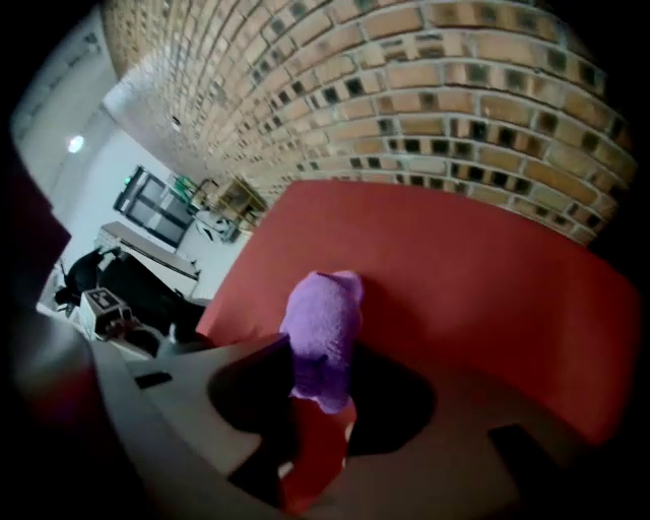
Between the spot at (380, 171) and the spot at (381, 135), which is at greater depth?
the spot at (380, 171)
Estimate how far from the lens the spot at (239, 126) is. No need to be exact.
roughly 582 mm
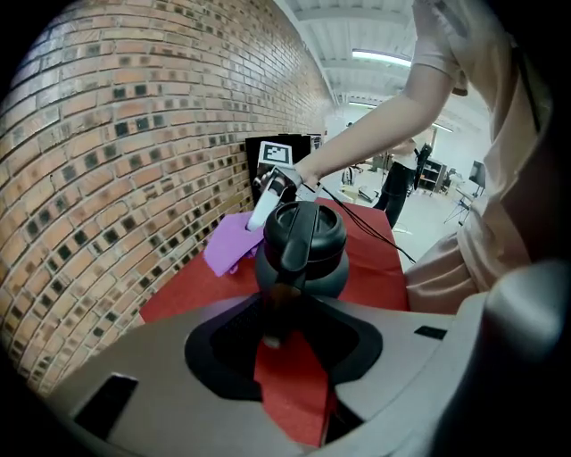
Between the spot at (244, 278) and the spot at (342, 275), which is at greater depth?
the spot at (244, 278)
Estimate how far from the lens the spot at (359, 173) is. No need to be exact.
roughly 4026 mm
